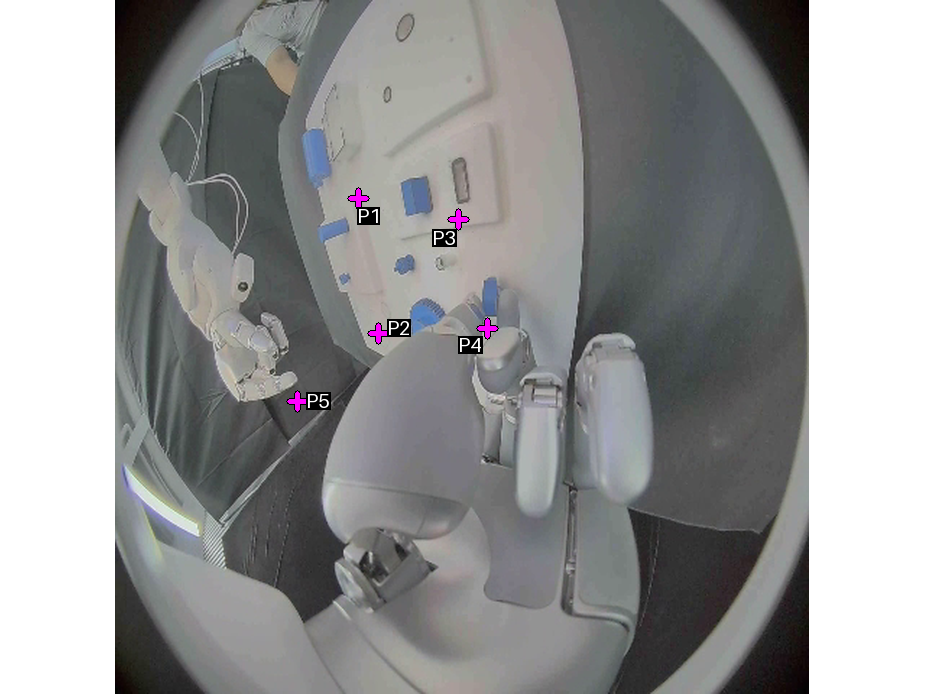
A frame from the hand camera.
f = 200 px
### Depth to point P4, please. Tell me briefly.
Roughly 16.9 centimetres.

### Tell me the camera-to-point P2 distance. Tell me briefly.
Close to 31.6 centimetres.

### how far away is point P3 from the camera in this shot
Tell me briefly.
Looks like 12.9 centimetres.

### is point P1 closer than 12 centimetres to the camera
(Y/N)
N.

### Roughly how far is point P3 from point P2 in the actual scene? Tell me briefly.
It comes to 24.0 centimetres.

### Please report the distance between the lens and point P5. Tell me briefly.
It's about 96.8 centimetres away.

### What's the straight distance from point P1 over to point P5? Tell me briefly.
They're about 128.3 centimetres apart.

